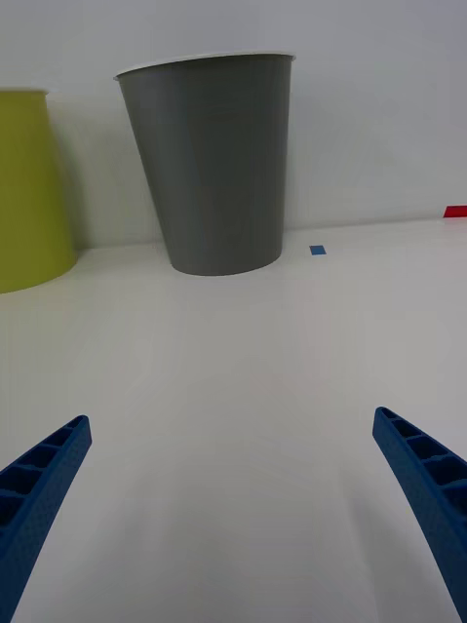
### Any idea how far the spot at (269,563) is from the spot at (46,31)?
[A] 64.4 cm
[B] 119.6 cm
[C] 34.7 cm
A

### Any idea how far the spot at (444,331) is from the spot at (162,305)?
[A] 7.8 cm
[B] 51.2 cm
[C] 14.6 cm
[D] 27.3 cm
D

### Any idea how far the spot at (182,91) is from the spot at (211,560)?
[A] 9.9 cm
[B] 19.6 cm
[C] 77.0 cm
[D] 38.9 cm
D

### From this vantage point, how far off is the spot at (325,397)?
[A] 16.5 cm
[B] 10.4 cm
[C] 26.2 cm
C

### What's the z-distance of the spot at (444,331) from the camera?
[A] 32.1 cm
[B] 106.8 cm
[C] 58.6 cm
A

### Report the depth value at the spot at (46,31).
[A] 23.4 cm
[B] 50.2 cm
B

